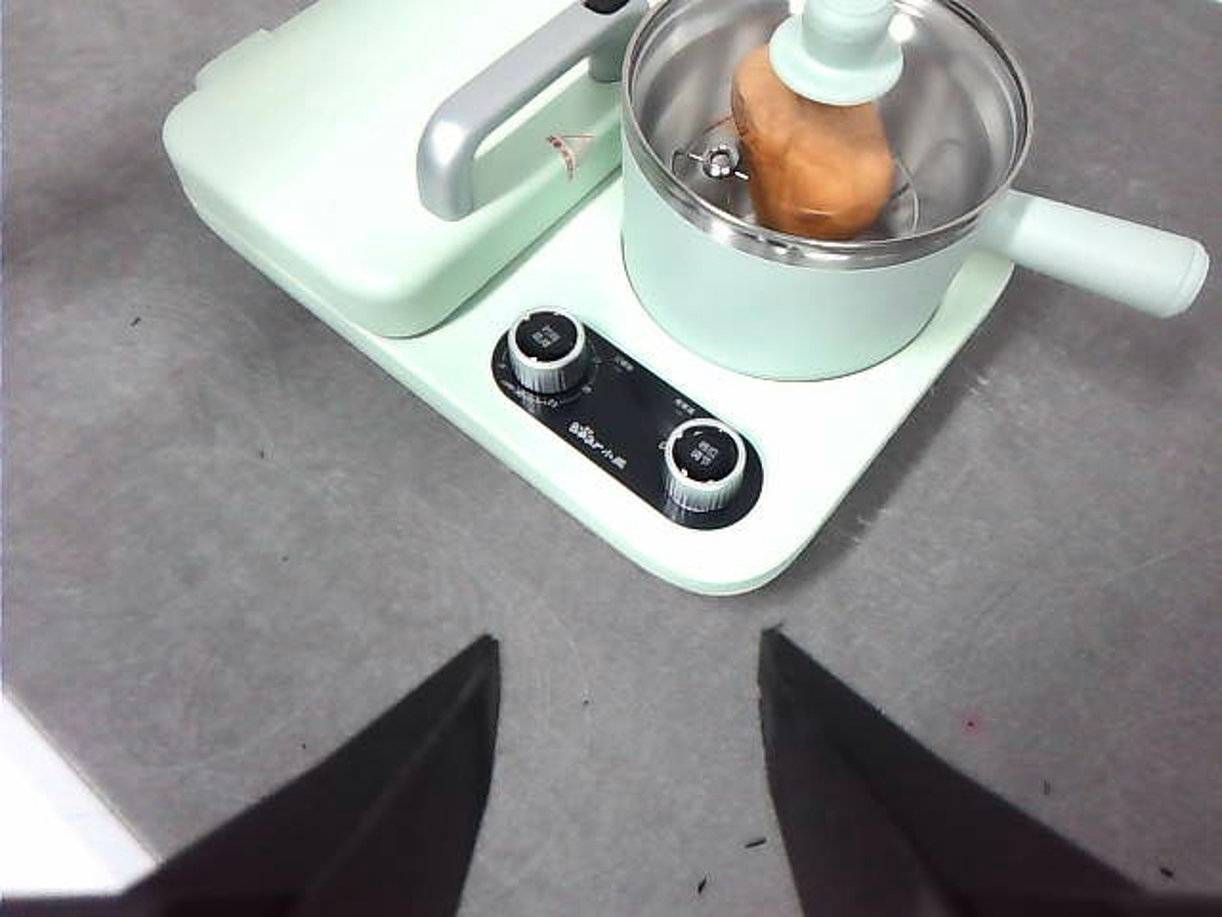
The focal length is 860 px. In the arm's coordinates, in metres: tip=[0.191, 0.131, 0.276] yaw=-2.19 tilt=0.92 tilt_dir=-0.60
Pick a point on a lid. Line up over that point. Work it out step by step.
Lid: at (294, 134)
Going straight down, the gripper lands at: (640, 867)
Error right in the picture ≈ -0.155 m
Error up in the picture ≈ 0.292 m
Picture right, in the arm's axes = (cos(yaw), sin(yaw)) = (cos(-2.19), sin(-2.19)) = (-0.580, -0.814)
Picture up, in the arm's axes = (-sin(yaw), cos(yaw)) = (0.814, -0.580)
Move = error right · picture right + error up · picture up = -0.155 · (-0.580, -0.814) + 0.292 · (0.814, -0.580) = (0.328, -0.043) m
Goal = tip + move = (0.191, 0.131) + (0.328, -0.043) = (0.519, 0.088) m
Distance to move = √(0.328² + (-0.043)²) = 0.331 m
Lined up to begin with (within 0.02 m)? 0.331 ≥ 0.02, so no
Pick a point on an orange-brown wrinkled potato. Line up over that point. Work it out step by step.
Orange-brown wrinkled potato: at (821, 157)
Going straight down, the gripper lands at: (640, 867)
Error right in the picture ≈ 0.072 m
Error up in the picture ≈ 0.235 m
Picture right, in the arm's axes = (cos(yaw), sin(yaw)) = (cos(-2.19), sin(-2.19)) = (-0.580, -0.814)
Picture up, in the arm's axes = (-sin(yaw), cos(yaw)) = (0.814, -0.580)
Move = error right · picture right + error up · picture up = 0.072 · (-0.580, -0.814) + 0.235 · (0.814, -0.580) = (0.150, -0.195) m
Goal = tip + move = (0.191, 0.131) + (0.150, -0.195) = (0.341, -0.064) m
Distance to move = √(0.150² + (-0.195)²) = 0.246 m
Lined up to begin with (within 0.02 m)? 0.246 ≥ 0.02, so no
